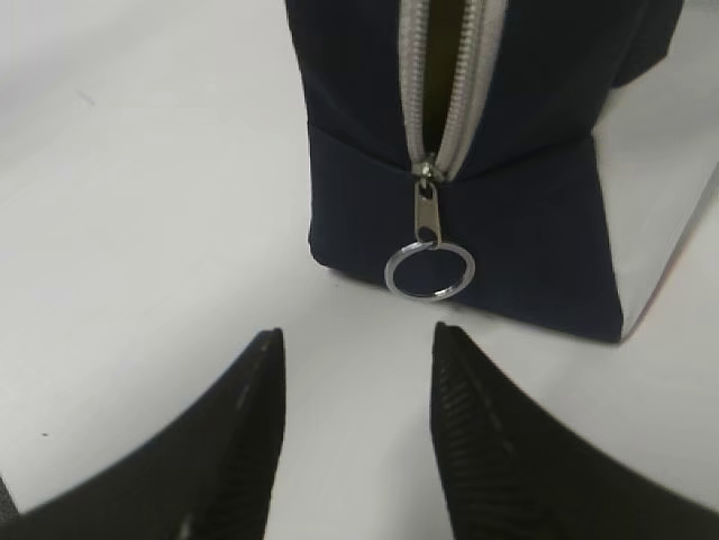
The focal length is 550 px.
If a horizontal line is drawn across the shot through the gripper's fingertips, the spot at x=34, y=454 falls below it.
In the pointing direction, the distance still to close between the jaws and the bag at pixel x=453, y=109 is 39 mm.
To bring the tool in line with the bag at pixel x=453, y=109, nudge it right.
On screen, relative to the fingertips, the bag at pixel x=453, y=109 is higher.
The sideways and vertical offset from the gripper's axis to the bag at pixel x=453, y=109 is 25 mm to the right and 48 mm up.
